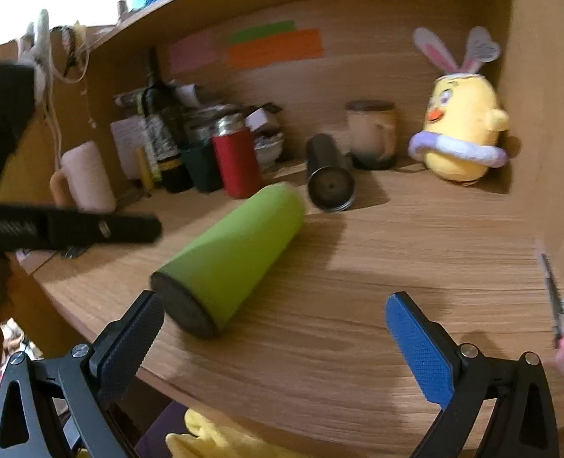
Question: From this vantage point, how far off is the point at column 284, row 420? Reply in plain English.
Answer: Approximately 129 mm.

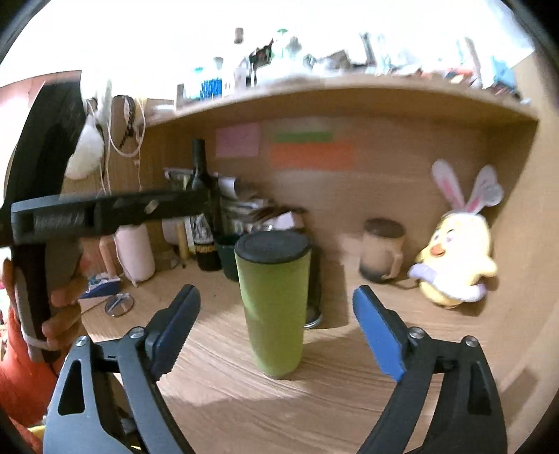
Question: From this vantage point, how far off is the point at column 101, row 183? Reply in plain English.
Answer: Approximately 367 mm.

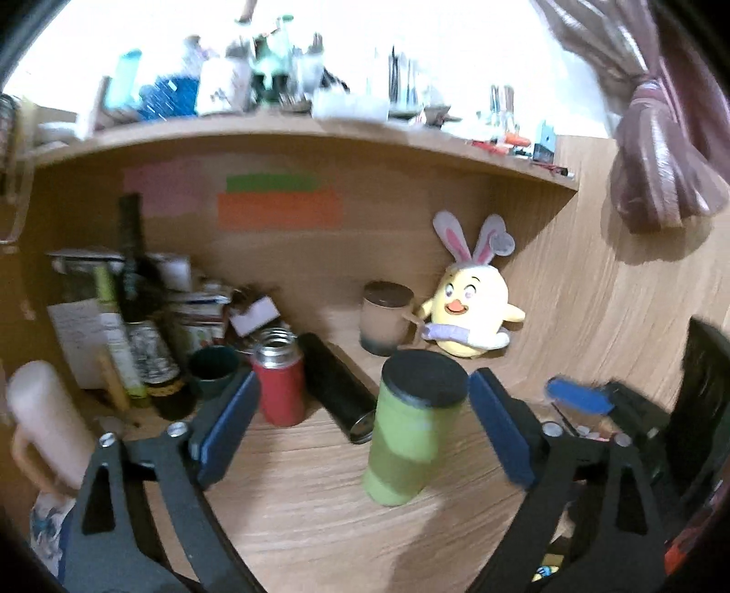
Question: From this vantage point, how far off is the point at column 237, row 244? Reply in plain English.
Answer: Approximately 427 mm.

